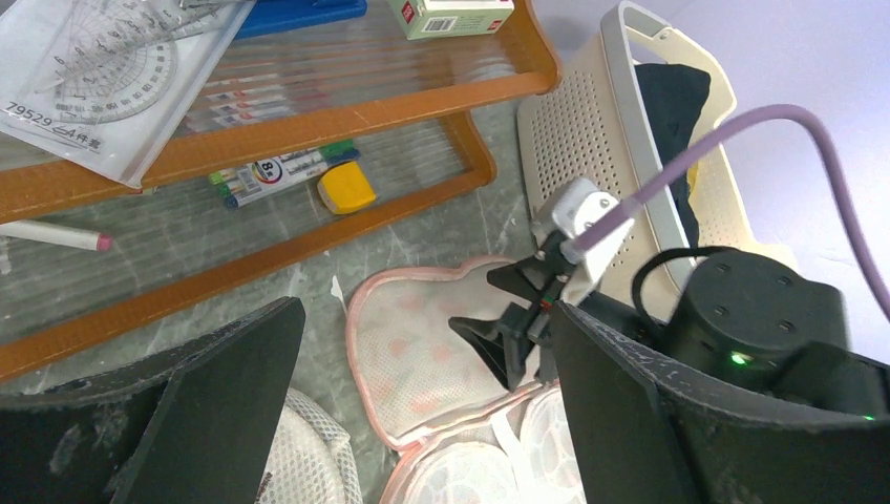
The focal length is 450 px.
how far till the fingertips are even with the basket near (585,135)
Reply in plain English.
The approach depth from the fingertips to the basket near (585,135) is about 36.0 cm.
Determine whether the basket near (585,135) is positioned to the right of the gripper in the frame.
yep
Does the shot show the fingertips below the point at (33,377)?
Nope.
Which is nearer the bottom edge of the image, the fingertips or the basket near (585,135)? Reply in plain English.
The fingertips are closer to the bottom edge than the basket near (585,135).
